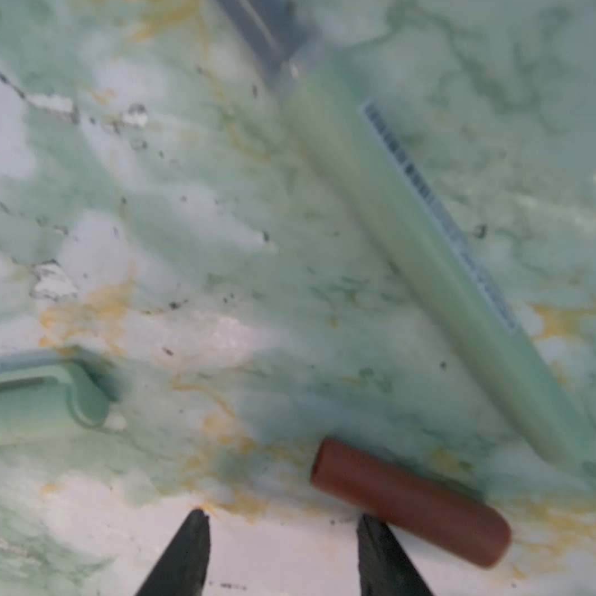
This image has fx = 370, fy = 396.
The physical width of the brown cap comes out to 1.2 cm.
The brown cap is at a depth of 8.3 cm.
